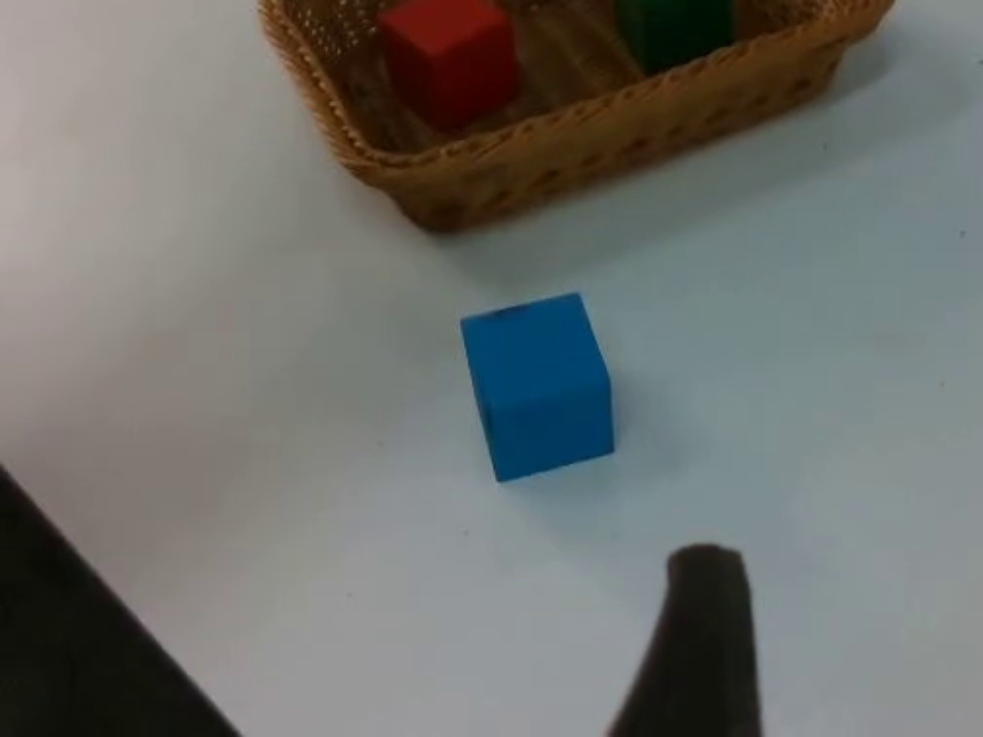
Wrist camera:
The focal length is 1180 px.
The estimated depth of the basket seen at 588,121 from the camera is 0.537 m.
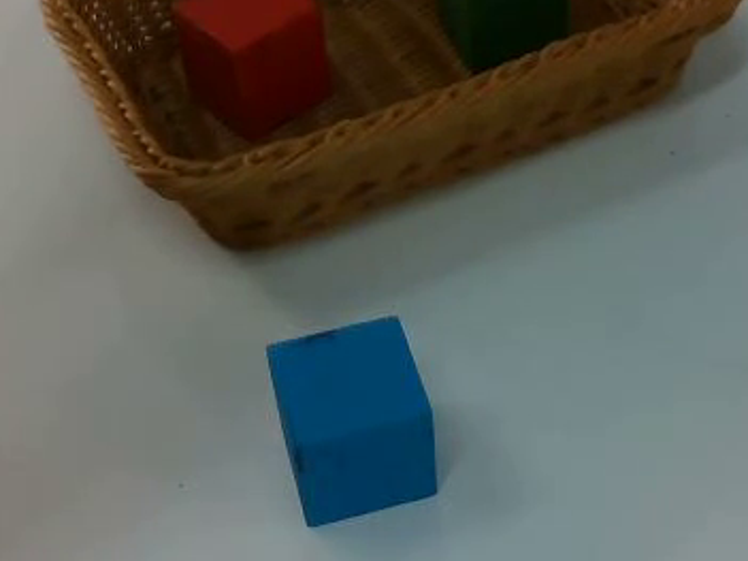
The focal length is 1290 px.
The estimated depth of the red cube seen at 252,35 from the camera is 0.571 m.
